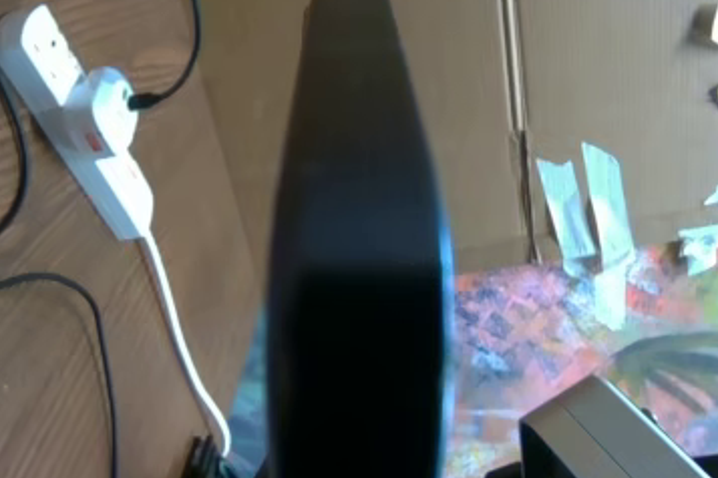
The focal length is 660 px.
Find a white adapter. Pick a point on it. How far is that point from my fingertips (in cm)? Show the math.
Where the fingertips would meet: pixel (345, 467), depth ≈ 9.5 cm
White adapter: pixel (75, 103), depth ≈ 46.2 cm
Forward = object depth - fingertip depth = 46.2 - 9.5 = 36.7 cm
Right of the fingertips ≈ -19.5 cm
Down from the fingertips ≈ -12.8 cm
Distance = √(forward² + right² + down²) = √(36.7² + (-19.5)² + (-12.8)²) = 43.5 cm
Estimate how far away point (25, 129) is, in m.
0.455
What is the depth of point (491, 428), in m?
1.185
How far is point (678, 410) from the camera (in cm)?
115.1
